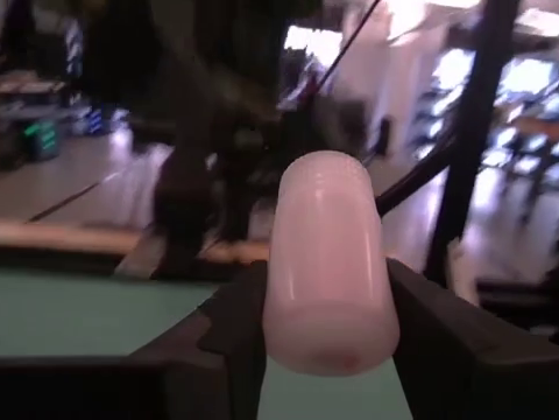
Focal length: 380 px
What distance separates point [77, 176] from the camera?
1. 10.7 m 2. 2.3 m 3. 6.4 m 4. 3.9 m
4
In the actual world, point [77, 176] is how far from point [83, 320]?
1. 2.8 m 2. 3.9 m
2
Guess how far point [317, 200] is from the lens.
1. 0.2 m 2. 0.3 m 3. 0.1 m 4. 0.4 m
3
Determine the additional camera distance of point [533, 126] over point [83, 320].
1. 13.1 m 2. 3.3 m 3. 6.6 m 4. 1.7 m
2
Work out whether point [25, 196] or point [46, 107] is the more distant one.
1. point [46, 107] 2. point [25, 196]
1
